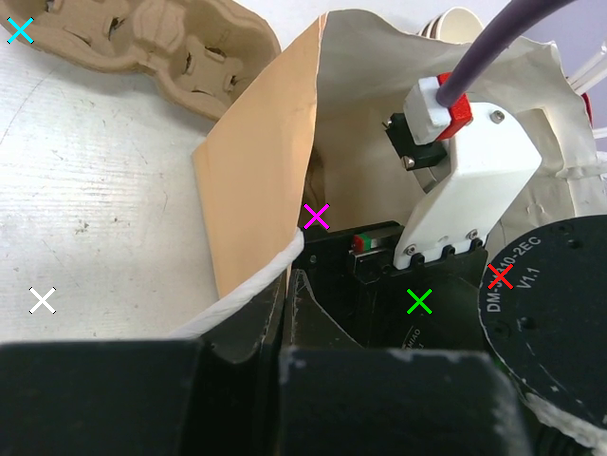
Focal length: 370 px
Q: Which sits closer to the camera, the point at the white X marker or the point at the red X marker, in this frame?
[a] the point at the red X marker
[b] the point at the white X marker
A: [a] the point at the red X marker
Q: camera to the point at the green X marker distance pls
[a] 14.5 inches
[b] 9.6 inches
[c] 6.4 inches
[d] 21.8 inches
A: [c] 6.4 inches
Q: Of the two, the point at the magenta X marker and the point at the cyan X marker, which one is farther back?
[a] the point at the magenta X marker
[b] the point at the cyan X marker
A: [a] the point at the magenta X marker
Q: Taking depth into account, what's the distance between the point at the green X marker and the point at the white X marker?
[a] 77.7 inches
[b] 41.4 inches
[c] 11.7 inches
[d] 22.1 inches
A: [c] 11.7 inches
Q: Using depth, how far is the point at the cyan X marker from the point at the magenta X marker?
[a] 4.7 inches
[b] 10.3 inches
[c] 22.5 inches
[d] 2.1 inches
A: [b] 10.3 inches
